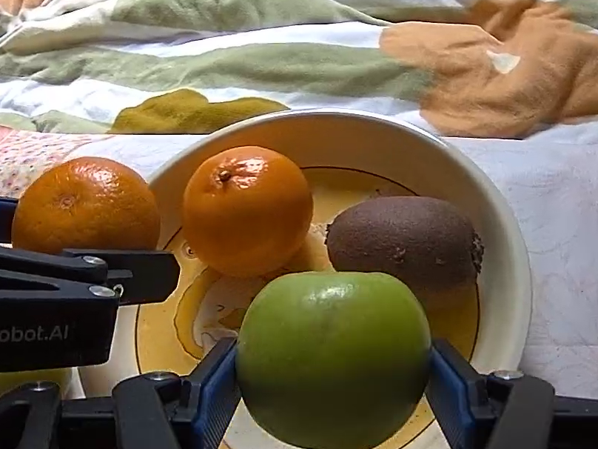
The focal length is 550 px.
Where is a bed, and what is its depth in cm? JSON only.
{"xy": [322, 9], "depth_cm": 68.7}
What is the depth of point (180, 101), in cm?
63.8
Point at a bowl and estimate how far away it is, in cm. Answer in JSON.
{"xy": [507, 238], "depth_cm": 22.1}
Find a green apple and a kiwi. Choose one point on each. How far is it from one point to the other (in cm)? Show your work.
Green apple: at (333, 357), depth ≈ 11.4 cm
Kiwi: at (403, 246), depth ≈ 21.8 cm
Gap across the image ≈ 3.4 cm
Depth gap = 21.8 - 11.4 = 10.4 cm
Distance = sqrt(gap across the image^2 + depth gap^2) = sqrt(3.4^2 + 10.4^2) = 10.9 cm
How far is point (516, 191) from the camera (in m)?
0.276
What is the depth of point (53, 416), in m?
0.078
